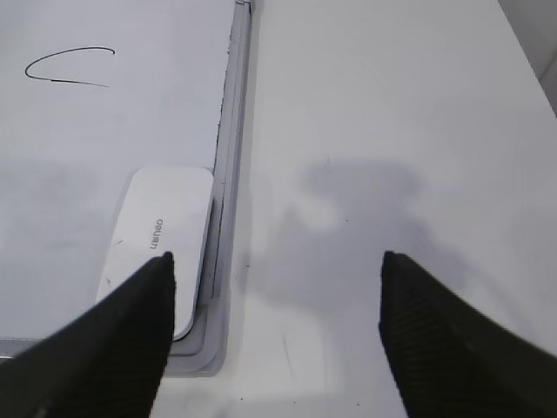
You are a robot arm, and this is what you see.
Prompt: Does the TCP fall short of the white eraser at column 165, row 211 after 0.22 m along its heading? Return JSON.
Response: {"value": false}

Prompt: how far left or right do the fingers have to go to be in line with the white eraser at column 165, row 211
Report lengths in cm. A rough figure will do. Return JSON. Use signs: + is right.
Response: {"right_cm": -8}

